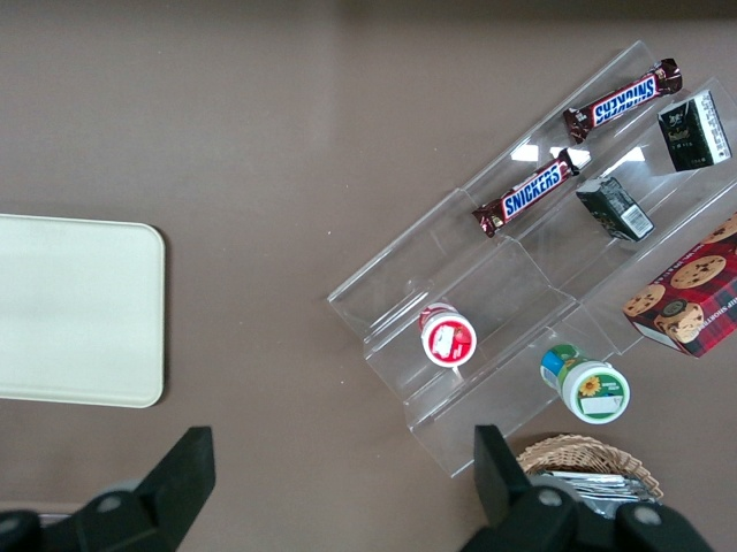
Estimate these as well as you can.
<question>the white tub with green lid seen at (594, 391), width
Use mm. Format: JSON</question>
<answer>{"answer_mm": 46}</answer>
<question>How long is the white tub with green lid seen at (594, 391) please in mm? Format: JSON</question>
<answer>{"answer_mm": 81}</answer>
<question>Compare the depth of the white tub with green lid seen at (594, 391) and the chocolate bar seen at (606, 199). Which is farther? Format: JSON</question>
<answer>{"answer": "chocolate bar"}</answer>
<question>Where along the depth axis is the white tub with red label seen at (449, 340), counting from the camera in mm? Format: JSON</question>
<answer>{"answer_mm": 410}</answer>
